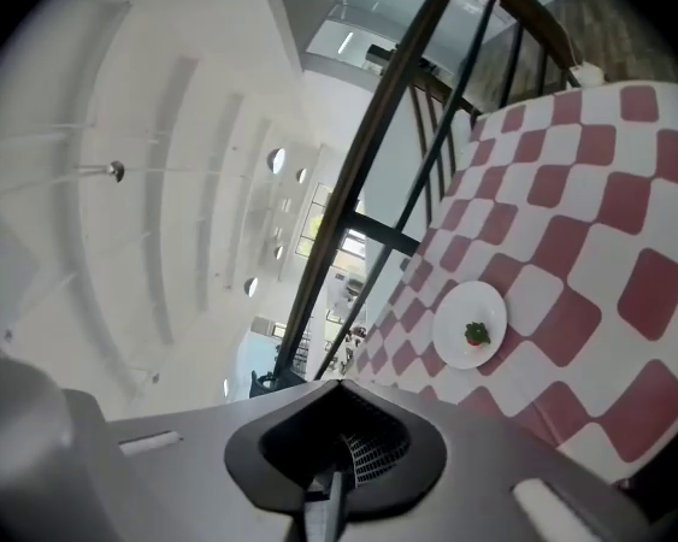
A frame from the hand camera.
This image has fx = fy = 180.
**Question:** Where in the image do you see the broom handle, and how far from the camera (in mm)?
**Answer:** Not in frame

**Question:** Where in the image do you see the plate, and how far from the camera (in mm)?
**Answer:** [471, 327], 242 mm

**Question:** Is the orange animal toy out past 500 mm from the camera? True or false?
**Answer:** Not in view

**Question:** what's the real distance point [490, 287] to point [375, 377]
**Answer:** 404 mm

